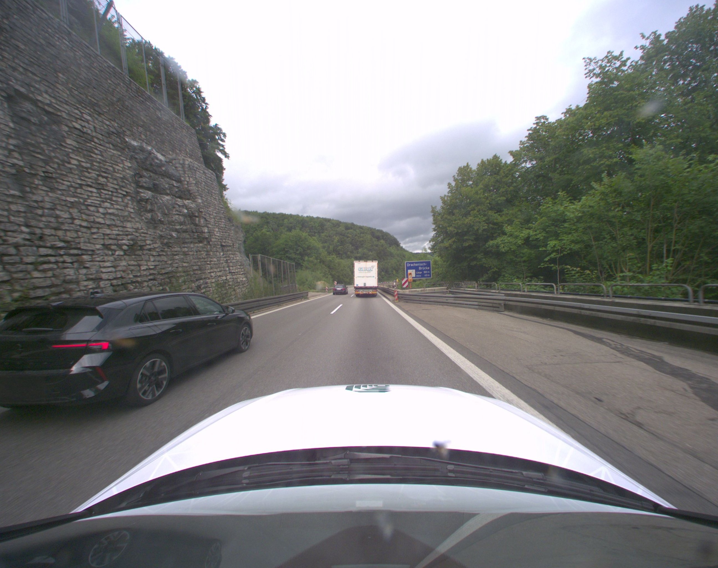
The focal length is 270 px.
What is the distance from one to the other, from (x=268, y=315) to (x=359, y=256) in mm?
15832

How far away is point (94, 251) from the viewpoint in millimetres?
7916

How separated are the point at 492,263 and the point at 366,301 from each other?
10.8 metres

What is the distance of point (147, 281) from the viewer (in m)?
9.53

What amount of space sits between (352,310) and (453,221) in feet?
36.8

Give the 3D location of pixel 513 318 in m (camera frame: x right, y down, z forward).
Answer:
(5.57, 1.33, 9.98)

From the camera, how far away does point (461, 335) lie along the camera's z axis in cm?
758

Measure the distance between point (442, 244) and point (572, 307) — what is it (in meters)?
13.2

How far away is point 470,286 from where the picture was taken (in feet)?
60.1

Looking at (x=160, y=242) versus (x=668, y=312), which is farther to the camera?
(x=160, y=242)

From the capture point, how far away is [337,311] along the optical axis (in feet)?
47.8

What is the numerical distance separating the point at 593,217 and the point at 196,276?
1918 centimetres

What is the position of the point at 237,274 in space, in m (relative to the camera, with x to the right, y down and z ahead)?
(-7.76, -0.45, 16.48)

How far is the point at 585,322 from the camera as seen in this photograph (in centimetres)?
796

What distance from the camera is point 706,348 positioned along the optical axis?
16.5 ft

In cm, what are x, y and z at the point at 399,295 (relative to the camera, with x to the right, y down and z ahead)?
(291, 104, 2233)

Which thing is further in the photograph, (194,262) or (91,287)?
(194,262)

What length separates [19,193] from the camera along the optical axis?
6403 mm

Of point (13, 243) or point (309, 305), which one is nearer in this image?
point (13, 243)

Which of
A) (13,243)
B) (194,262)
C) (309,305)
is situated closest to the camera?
(13,243)

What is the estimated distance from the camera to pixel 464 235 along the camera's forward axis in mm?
22842

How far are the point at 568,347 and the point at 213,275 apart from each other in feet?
48.2

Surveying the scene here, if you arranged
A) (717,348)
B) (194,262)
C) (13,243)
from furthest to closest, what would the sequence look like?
(194,262) > (13,243) > (717,348)
